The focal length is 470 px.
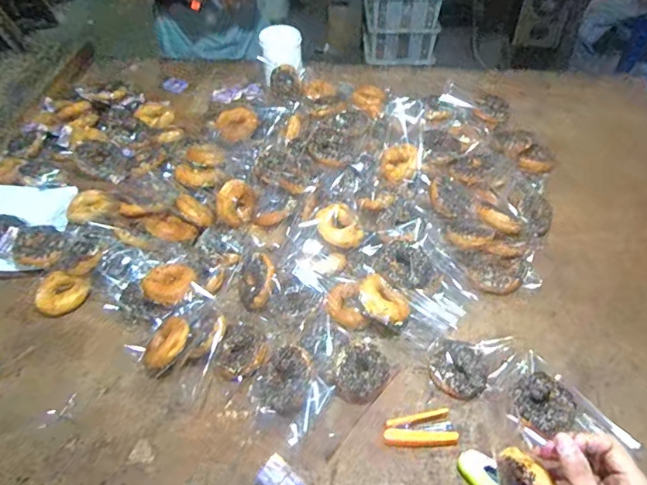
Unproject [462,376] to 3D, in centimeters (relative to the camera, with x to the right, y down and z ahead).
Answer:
(20.7, 20.0, 69.5)

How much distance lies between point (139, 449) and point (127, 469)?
2.8cm

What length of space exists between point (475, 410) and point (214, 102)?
3.327 feet

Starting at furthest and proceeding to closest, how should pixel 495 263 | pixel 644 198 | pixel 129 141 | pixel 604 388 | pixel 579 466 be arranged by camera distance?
pixel 129 141 > pixel 644 198 > pixel 495 263 > pixel 604 388 > pixel 579 466

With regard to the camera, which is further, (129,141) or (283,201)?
(129,141)

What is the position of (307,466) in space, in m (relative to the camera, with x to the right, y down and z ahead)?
(-0.022, 0.305, 0.642)

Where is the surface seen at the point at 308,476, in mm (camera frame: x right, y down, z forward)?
(-21, 316, 636)

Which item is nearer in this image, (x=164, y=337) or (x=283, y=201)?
(x=164, y=337)

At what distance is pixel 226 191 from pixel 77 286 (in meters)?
0.314

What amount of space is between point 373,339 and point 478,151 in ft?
1.608

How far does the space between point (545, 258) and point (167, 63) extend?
3.960ft

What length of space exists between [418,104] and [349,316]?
0.635m

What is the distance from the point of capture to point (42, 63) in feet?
4.586

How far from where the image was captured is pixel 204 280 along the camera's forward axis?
0.832 metres

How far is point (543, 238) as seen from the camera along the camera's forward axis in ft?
2.956

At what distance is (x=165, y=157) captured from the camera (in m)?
1.039

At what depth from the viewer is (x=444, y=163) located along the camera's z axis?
939 millimetres

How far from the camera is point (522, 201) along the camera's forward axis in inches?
35.24

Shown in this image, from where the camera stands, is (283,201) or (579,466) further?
(283,201)

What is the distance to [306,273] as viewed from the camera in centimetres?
84.9

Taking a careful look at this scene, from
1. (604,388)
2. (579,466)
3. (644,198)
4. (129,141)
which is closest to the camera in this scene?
(579,466)

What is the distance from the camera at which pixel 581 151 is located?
1084 millimetres

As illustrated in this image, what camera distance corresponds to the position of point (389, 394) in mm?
705
